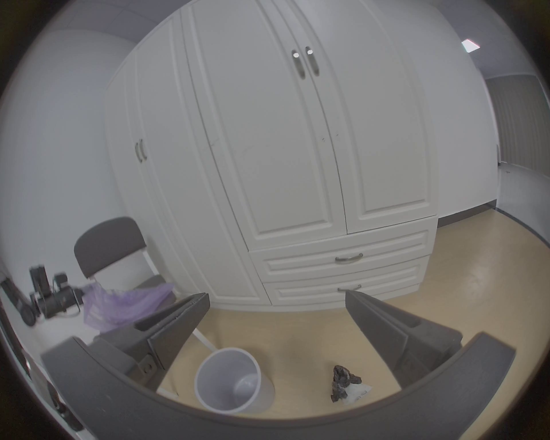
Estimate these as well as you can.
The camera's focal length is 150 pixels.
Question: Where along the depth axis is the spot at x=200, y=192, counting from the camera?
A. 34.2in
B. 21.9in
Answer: B

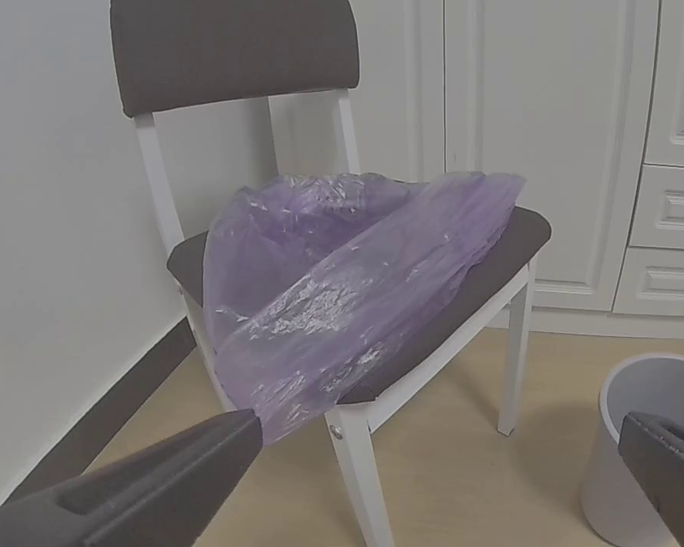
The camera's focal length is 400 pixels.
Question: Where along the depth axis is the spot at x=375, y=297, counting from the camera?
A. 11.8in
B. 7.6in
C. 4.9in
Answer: A

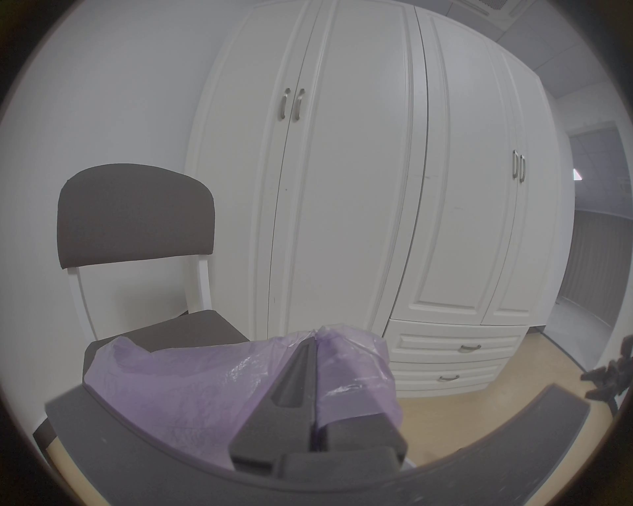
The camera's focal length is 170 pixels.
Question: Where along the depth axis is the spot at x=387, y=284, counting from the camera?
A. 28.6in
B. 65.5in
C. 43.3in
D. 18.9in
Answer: D

